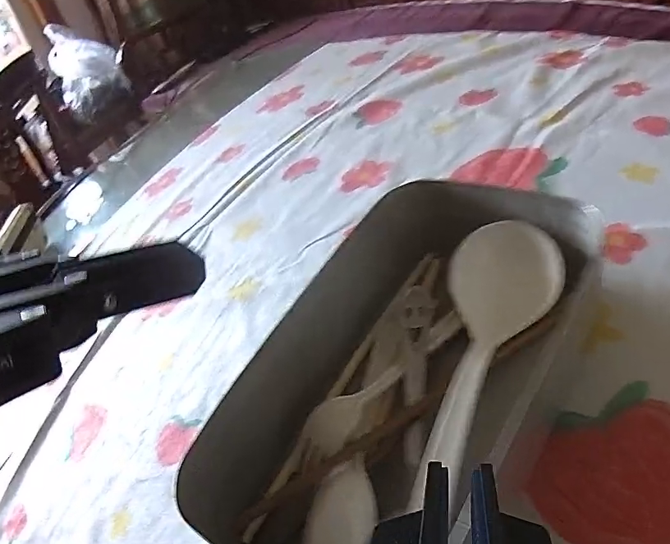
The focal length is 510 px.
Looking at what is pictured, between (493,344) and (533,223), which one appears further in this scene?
(533,223)

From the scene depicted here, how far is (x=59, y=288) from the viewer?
0.445ft

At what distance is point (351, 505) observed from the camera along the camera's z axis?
194 millimetres

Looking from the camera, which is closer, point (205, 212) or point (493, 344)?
point (493, 344)

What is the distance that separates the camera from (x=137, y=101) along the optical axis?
163.6 centimetres

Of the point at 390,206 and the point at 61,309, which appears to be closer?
the point at 61,309

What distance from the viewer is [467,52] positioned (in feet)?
1.78

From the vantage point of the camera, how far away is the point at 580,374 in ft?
0.69

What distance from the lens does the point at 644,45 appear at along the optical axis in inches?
17.21

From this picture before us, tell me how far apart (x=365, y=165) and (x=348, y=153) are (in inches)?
1.30

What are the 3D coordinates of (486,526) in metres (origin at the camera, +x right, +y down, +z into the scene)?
(0.028, 0.048, 0.085)

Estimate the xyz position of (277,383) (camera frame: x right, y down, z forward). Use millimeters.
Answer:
(-28, 51, 234)

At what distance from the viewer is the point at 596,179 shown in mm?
305

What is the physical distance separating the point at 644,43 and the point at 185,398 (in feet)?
1.82

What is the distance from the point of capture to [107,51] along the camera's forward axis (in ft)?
5.39

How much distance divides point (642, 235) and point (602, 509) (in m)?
0.17

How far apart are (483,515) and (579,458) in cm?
12.1

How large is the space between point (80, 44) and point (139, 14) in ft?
0.82

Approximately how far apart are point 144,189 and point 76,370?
0.934ft

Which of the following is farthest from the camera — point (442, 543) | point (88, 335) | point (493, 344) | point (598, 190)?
point (598, 190)

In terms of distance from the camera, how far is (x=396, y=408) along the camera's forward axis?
0.22 meters

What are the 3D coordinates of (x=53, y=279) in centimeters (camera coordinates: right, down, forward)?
(-10.0, -0.2, 16.0)

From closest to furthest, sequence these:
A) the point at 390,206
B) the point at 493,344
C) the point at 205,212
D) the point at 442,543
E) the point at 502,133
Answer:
1. the point at 442,543
2. the point at 493,344
3. the point at 390,206
4. the point at 502,133
5. the point at 205,212
